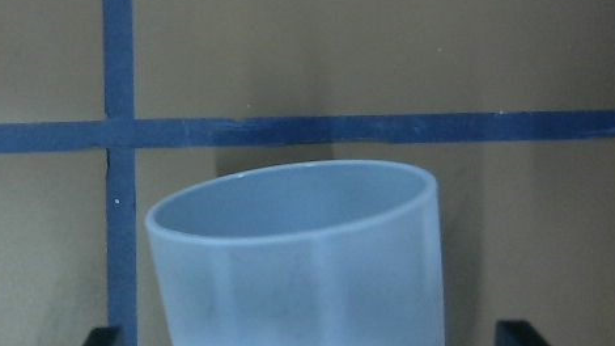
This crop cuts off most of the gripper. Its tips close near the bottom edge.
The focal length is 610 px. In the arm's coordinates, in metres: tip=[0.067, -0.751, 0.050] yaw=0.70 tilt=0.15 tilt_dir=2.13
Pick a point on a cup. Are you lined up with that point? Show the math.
Cup: pixel (300, 270)
Going straight down, the gripper lands at: (305, 337)
Offset right in the image ≈ -0.001 m
Offset up in the image ≈ 0.019 m
Image right, in the arm's axes = (cos(yaw), sin(yaw)) = (cos(0.70), sin(0.70)) = (0.765, 0.644)
Image up, in the arm's axes = (-sin(yaw), cos(yaw)) = (-0.644, 0.765)
Move = offset right × image right + offset up × image up = -0.001 × (0.765, 0.644) + 0.019 × (-0.644, 0.765) = (-0.013, 0.014) m
New position = tip + move = (0.067, -0.751) + (-0.013, 0.014) = (0.054, -0.737) m
Length of the move = √((-0.013)² + 0.014²) = 0.019 m
Lined up (within 0.02 m)? 0.019 < 0.02, so yes
